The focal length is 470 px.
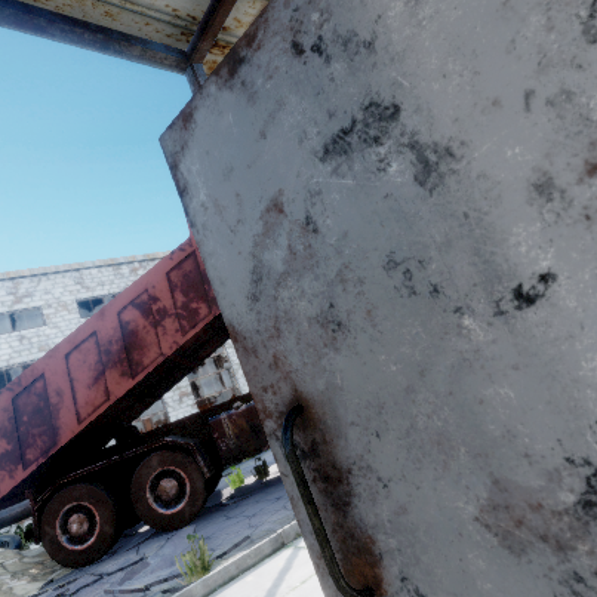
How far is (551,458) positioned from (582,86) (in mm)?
586

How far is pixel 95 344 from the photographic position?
8131 millimetres

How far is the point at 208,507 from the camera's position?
29.9ft

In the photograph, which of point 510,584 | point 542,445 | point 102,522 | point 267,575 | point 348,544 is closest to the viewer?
point 542,445

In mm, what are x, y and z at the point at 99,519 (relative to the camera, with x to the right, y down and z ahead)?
(-3306, 3626, 7731)

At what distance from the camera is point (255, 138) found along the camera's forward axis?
115 centimetres

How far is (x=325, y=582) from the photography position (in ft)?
3.85

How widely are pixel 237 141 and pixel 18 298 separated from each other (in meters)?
24.2

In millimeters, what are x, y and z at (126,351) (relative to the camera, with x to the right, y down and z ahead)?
(-3050, 924, 8137)

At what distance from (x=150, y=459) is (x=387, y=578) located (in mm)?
7709

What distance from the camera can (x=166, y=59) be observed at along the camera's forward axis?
6.65 feet

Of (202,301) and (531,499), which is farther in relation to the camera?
(202,301)

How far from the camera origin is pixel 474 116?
2.75 ft

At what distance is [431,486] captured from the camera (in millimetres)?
972

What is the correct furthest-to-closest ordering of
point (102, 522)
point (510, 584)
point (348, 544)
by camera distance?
point (102, 522) → point (348, 544) → point (510, 584)

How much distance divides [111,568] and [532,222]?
7.89 m

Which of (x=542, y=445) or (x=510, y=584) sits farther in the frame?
(x=510, y=584)

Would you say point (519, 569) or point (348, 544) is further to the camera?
point (348, 544)

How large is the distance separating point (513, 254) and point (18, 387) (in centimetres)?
894

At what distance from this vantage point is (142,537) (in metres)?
8.11

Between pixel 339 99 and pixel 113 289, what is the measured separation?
2540cm

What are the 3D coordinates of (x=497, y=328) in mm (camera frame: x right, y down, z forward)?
(338, 48, 860)

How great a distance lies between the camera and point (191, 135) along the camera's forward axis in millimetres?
1300
